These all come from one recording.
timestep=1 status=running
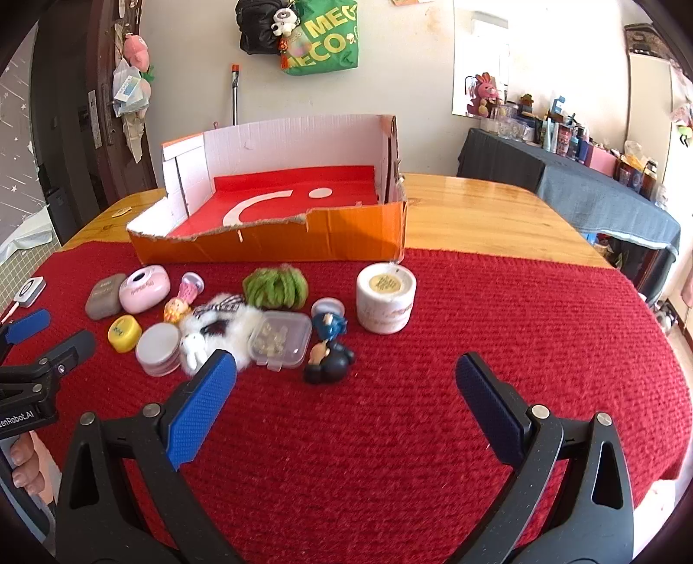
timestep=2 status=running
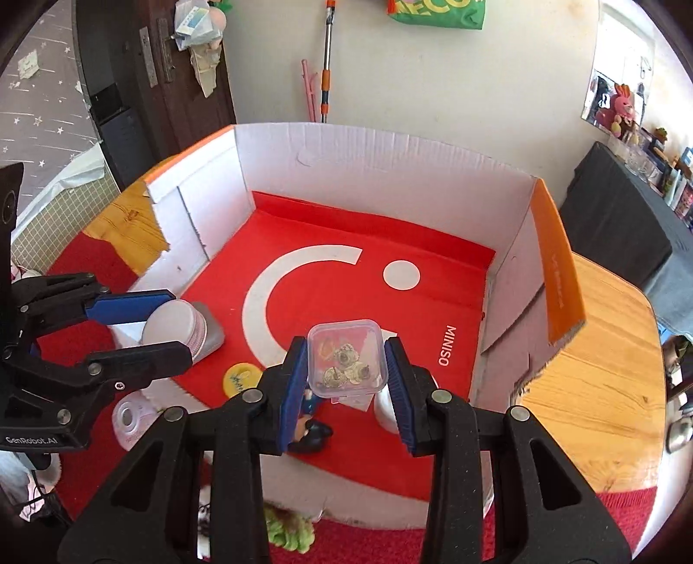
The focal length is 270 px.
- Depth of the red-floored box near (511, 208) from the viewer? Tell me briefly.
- Somewhere near 167 millimetres.
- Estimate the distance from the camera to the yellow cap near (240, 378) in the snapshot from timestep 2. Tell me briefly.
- Around 161 millimetres.
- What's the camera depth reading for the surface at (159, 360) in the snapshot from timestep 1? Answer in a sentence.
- The surface at (159, 360) in the snapshot from timestep 1 sits about 129 millimetres away.
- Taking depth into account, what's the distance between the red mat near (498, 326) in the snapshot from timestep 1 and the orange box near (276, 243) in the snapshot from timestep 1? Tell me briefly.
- Somewhere around 176 millimetres.
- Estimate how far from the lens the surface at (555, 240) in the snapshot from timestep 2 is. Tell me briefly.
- I'd say 107 millimetres.
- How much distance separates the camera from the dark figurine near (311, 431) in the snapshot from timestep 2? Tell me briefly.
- 135 millimetres.
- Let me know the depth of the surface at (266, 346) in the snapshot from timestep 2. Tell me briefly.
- Roughly 191 millimetres.
